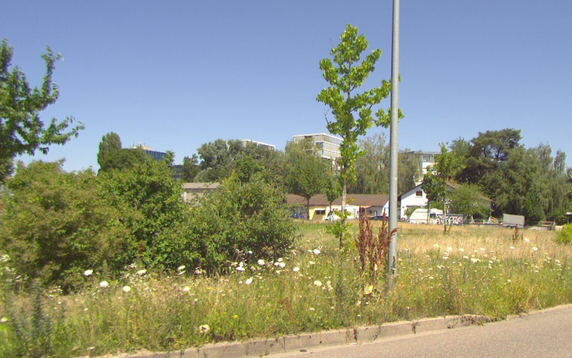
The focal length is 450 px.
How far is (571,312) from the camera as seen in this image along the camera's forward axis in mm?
7139

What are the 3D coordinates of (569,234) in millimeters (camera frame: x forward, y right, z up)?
(17097, 11313, -2117)

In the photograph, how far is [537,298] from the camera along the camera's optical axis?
306 inches

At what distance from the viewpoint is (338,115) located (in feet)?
34.2

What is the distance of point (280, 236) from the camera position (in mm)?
8374

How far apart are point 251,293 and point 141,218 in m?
2.89

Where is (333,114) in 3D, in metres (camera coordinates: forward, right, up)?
(10.39, 1.10, 1.41)

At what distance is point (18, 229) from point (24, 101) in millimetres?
6284

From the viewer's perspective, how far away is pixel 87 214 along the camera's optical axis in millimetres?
7216

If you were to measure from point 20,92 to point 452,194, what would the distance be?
213 feet

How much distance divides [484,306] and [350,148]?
459 cm

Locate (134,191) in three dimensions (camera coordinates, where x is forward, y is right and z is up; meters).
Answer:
(8.57, -2.85, -0.23)

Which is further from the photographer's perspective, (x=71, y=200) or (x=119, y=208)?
(x=119, y=208)

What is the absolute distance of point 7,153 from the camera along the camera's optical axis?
11.7m

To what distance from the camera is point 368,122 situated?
35.2 feet

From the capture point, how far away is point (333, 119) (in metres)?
10.6

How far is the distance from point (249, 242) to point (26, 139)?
7.14m

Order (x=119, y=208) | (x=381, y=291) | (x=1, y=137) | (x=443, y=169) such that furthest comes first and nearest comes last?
(x=443, y=169) > (x=1, y=137) > (x=119, y=208) > (x=381, y=291)

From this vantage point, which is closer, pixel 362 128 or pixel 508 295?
pixel 508 295

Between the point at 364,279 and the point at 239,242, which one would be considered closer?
the point at 364,279

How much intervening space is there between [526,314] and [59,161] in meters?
9.45

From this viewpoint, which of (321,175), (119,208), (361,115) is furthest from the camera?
(321,175)

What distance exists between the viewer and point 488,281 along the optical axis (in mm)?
7779
